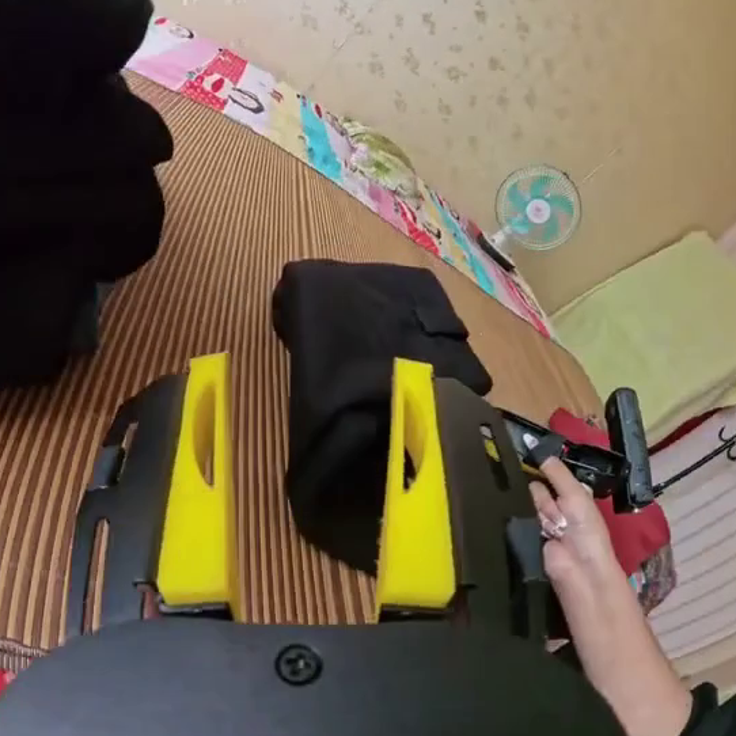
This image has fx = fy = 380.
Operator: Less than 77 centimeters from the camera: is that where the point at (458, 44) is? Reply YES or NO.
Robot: NO
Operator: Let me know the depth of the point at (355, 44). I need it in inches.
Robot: 43.8 inches
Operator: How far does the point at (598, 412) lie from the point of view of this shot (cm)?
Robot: 121.8 centimeters
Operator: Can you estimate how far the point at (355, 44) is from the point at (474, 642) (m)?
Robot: 1.617 meters
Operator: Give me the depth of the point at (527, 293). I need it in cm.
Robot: 159.6 centimeters
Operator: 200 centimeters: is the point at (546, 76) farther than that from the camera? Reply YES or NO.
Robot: NO
